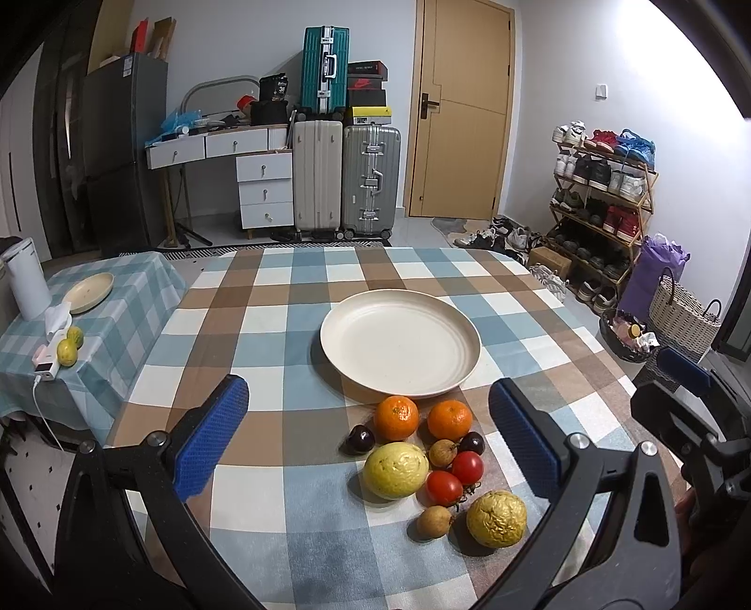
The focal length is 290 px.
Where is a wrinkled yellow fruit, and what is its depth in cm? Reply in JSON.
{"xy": [496, 511], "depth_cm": 14.7}
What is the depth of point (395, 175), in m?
1.713
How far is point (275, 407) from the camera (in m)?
0.272
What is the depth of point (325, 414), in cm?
27.2
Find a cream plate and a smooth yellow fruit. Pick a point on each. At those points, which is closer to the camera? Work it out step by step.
Cream plate: pixel (399, 350), depth ≈ 35.7 cm
Smooth yellow fruit: pixel (395, 470), depth ≈ 18.1 cm
Comparison: 18.1 < 35.7
Closer to the camera: smooth yellow fruit
